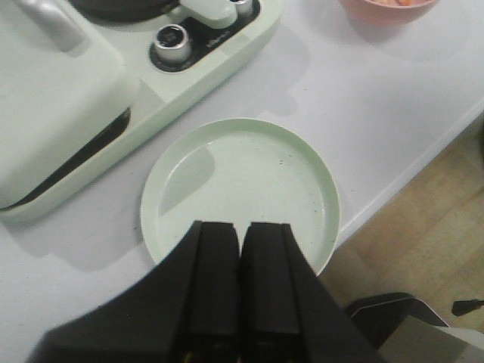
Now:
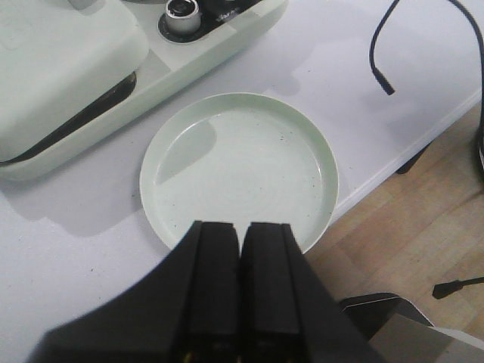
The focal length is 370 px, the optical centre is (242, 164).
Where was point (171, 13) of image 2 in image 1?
[160, 43]
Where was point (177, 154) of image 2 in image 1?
[176, 184]
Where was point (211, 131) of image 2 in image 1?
[209, 157]
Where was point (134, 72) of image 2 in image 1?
[127, 108]
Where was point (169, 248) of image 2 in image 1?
hidden
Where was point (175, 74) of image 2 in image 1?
[170, 105]
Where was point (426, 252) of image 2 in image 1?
[438, 249]
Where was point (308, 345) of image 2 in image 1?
on the gripper
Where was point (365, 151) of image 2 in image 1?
[365, 170]
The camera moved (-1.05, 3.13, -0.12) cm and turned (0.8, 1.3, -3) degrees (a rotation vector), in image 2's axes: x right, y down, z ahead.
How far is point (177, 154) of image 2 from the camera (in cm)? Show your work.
Same point in image 1: (176, 184)
Lens distortion: small
With the camera's turn undone = (176, 184) rotated by (-0.8, -1.3, 3) degrees = (166, 186)
Shift in y = 186 - 154 = 32 px
Pixels from centre = 186 - 164 = 22 px
Depth = (focal length × move down - pixels from centre × move ahead) / shift = (370 × 3.13 - 22 × (-0.12)) / 32 = (1158.1 - (-2.64)) / 32 = 1160.74 / 32 = 36.3 cm
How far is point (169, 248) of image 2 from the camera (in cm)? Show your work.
Same point in image 1: hidden, so can't triangulate
Estimated depth ≈ 31.9 cm
